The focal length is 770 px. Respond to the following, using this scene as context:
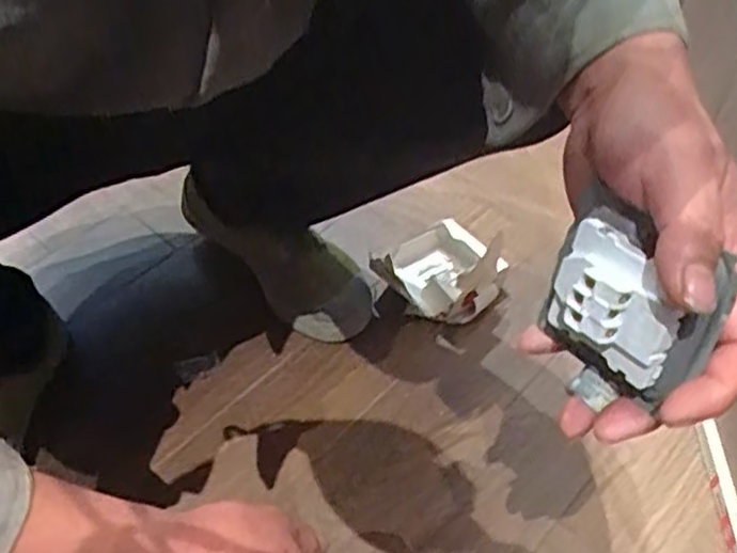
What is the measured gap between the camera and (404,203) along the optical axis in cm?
94.4

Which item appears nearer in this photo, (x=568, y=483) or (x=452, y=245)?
(x=568, y=483)

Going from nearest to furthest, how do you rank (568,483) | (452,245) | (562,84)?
(562,84), (568,483), (452,245)

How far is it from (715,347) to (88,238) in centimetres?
83.4

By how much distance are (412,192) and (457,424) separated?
0.293 meters

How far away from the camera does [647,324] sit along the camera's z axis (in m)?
0.323

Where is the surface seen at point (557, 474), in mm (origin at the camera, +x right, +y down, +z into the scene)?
(181, 190, 741)

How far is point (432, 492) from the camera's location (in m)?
0.729

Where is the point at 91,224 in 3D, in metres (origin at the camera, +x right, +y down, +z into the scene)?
(-0.351, -0.066, 0.979)

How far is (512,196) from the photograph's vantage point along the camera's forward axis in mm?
1177

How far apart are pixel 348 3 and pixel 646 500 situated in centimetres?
52.1

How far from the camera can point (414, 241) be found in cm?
91.3

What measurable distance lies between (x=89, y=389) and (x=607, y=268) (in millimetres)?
607

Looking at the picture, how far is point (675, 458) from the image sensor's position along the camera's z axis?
0.750 metres

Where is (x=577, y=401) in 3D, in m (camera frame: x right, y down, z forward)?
(0.100, 0.060, 0.368)

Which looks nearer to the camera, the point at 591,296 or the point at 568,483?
the point at 591,296

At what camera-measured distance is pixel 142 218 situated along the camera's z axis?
1.047 m

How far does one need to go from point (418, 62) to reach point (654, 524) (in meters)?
0.473

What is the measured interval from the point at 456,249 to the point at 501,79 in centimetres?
48.3

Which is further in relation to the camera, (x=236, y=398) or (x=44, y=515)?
(x=236, y=398)

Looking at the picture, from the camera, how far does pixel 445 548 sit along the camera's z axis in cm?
69.3

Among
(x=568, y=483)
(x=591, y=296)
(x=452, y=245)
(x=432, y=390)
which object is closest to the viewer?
(x=591, y=296)

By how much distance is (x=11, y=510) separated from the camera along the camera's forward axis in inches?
13.28
